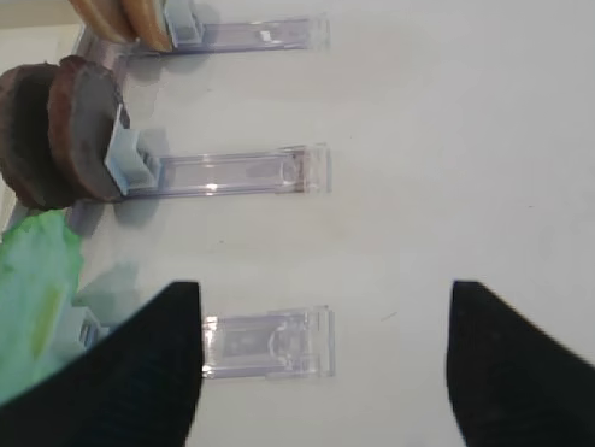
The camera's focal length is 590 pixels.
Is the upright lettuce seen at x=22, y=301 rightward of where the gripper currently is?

No.

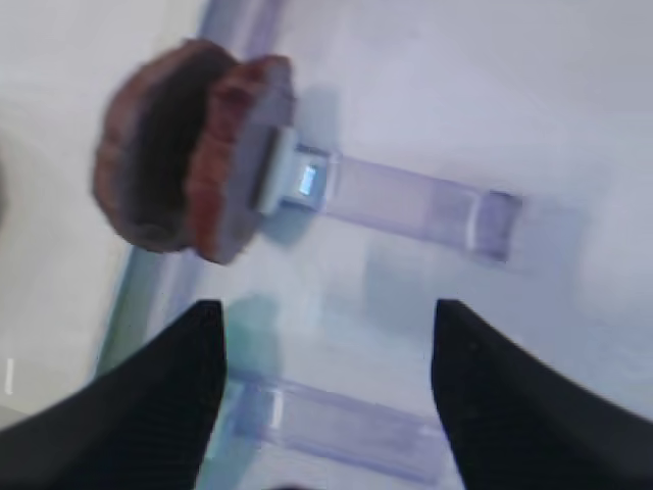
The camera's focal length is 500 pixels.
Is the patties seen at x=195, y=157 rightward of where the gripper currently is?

No.

